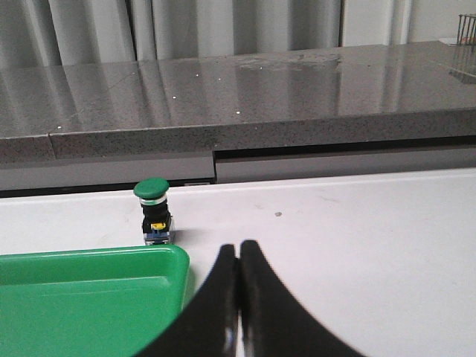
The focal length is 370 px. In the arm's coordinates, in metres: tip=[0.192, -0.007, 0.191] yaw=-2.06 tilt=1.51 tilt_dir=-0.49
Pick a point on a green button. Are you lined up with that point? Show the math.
Green button: at (151, 189)
Going straight down, the gripper lands: below the picture
Gap right in the picture ≈ -0.102 m
Gap up in the picture ≈ 0.260 m
Picture right, in the arm's axes = (cos(yaw), sin(yaw)) = (cos(-2.06), sin(-2.06)) = (-0.470, -0.883)
Picture up, in the arm's axes = (-sin(yaw), cos(yaw)) = (0.883, -0.470)
Move = gap right × picture right + gap up × picture up = -0.102 × (-0.470, -0.883) + 0.260 × (0.883, -0.470) = (0.278, -0.032) m
Target = tip + move = (0.192, -0.007) + (0.278, -0.032) = (0.470, -0.039) m
Length of the move = √(0.278² + (-0.032)²) = 0.280 m
Lined up (within 0.02 m)? 0.280 ≥ 0.02, so no
